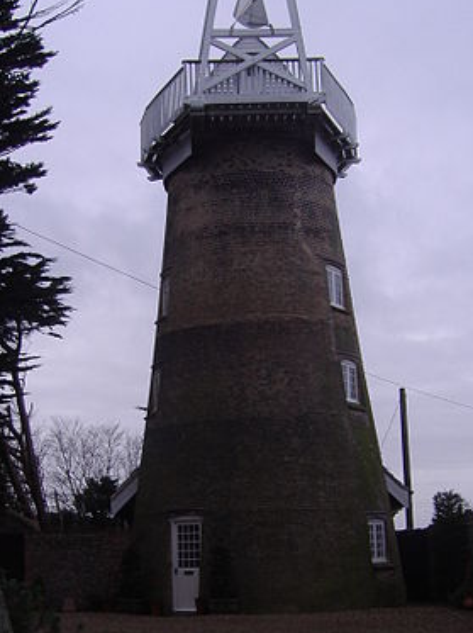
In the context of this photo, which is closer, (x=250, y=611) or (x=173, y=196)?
(x=250, y=611)

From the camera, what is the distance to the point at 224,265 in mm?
24687

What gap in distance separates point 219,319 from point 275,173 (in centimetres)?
392

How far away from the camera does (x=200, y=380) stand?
79.3 ft

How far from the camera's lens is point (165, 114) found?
2601 centimetres

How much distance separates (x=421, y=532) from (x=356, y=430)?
198 inches

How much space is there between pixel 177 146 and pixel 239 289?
4.33 metres

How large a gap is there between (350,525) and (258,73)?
11067mm

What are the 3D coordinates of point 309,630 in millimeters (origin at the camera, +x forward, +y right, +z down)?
(17831, 1286, 5530)

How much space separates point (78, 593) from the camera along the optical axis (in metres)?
25.5

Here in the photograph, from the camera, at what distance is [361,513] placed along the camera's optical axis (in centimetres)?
2365

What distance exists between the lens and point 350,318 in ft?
85.0

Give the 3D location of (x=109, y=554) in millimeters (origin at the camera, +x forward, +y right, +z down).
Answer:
(25786, -3244, 6054)

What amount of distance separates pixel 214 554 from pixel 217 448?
7.82 ft

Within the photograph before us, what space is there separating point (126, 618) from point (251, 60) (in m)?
13.3

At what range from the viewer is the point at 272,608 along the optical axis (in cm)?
2228

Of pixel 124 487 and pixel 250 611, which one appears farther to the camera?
pixel 124 487

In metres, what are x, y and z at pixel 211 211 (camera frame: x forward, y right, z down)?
(25.19, -0.63, -2.58)

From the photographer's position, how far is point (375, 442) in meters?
25.4

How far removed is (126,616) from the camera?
22553 millimetres
